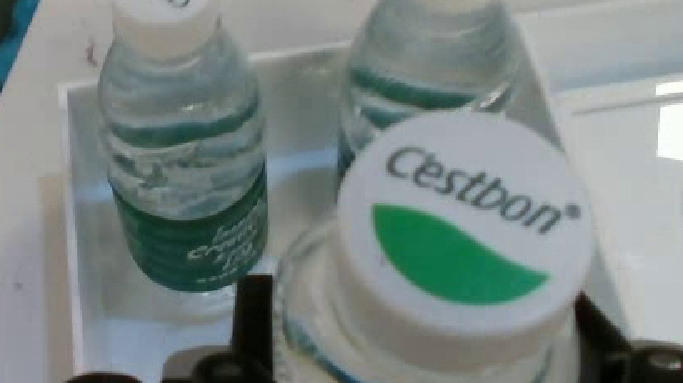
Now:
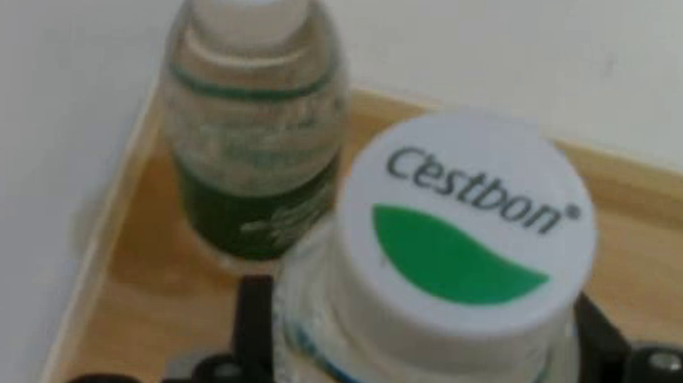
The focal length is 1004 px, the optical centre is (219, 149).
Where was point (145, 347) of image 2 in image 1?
out of view
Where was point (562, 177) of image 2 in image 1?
moved
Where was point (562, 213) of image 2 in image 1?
moved
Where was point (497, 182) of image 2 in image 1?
moved
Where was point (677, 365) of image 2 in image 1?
on the gripper
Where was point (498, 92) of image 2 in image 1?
out of view
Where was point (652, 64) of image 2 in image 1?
out of view
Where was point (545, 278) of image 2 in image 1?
moved
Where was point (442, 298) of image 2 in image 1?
moved
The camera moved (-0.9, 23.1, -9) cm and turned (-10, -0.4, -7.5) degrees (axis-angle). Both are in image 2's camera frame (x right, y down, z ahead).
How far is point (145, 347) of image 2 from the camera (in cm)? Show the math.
In image 1: out of view, so can't triangulate
Depth by eye ~ 40.2 cm
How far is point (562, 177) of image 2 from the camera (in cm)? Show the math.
In image 1: it moved, so can't triangulate
Depth by eye ~ 14.1 cm
